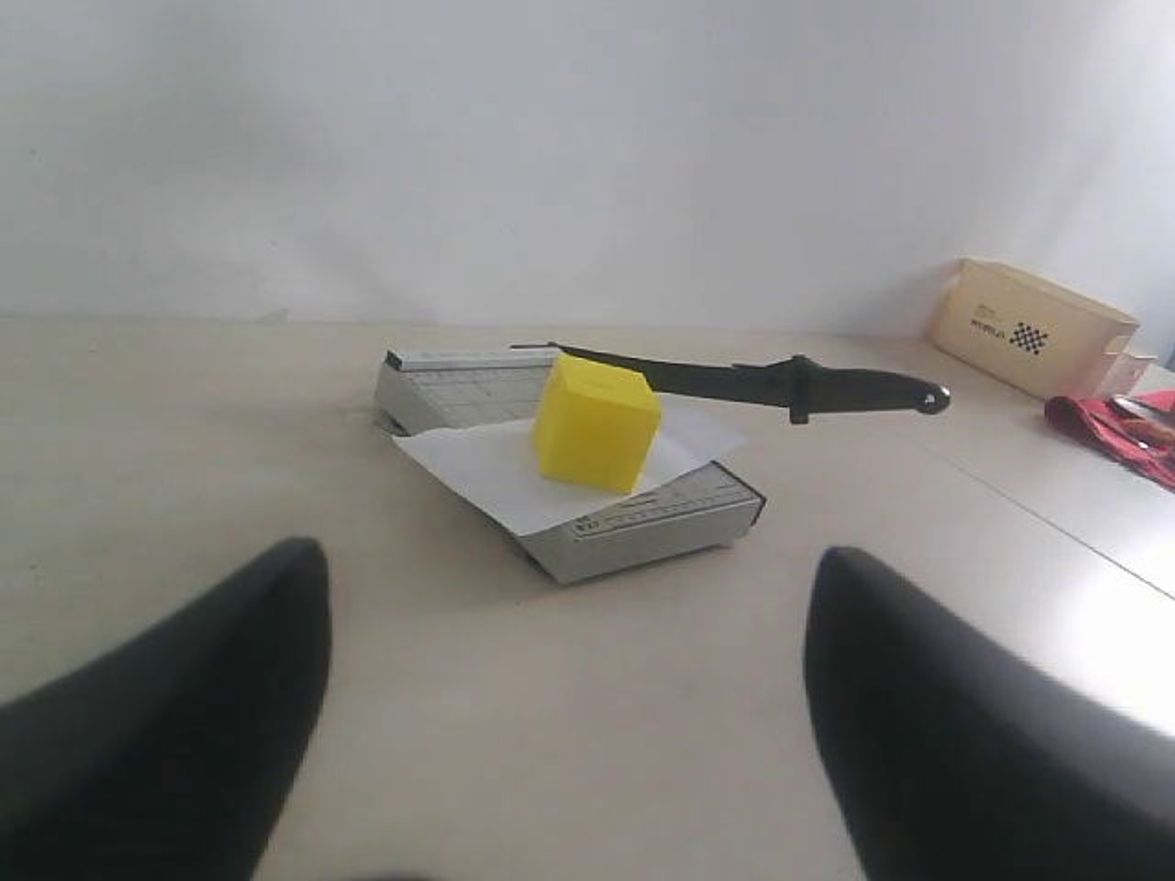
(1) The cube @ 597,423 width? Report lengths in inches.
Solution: Around 3.0 in
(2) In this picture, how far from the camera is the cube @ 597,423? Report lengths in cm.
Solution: Around 53.2 cm
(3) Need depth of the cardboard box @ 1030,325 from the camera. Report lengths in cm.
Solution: Around 136.0 cm
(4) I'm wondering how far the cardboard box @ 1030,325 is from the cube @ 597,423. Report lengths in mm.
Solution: Around 1079 mm
